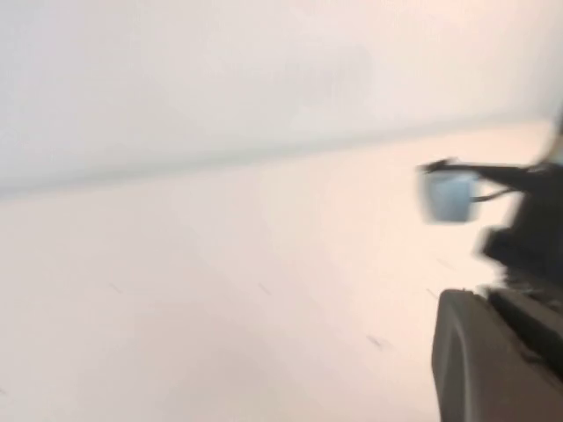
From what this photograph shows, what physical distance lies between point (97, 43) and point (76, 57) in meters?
0.031

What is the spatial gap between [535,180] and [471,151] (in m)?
0.600

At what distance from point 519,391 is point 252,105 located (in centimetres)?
70.6

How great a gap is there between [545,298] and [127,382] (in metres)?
0.340

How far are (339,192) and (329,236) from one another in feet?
0.341

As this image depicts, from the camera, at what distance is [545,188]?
0.265m

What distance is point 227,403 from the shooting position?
0.439 m

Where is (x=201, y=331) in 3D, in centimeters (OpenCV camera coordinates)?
(-7.4, 10.9, 50.8)

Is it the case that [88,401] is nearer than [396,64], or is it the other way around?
[88,401]

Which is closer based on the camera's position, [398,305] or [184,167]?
[398,305]

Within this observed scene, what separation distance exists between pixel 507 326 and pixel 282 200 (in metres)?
0.623

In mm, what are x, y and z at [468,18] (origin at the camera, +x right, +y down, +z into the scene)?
(277, -293, 782)

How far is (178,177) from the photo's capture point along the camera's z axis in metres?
0.762

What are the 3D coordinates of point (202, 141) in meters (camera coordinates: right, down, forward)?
(-0.109, -0.110, 0.765)

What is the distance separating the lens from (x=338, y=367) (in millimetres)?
469

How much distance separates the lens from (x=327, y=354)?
1.582ft

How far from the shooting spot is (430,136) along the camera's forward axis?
0.880 meters

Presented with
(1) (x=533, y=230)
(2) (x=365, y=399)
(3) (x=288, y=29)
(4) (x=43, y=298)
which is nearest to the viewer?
(1) (x=533, y=230)

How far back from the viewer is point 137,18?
0.626 m

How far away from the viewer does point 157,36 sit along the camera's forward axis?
0.647 metres

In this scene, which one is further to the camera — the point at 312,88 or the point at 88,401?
the point at 312,88

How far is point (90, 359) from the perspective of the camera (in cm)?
47.9

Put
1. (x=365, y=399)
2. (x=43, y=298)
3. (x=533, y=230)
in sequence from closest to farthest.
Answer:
(x=533, y=230)
(x=365, y=399)
(x=43, y=298)
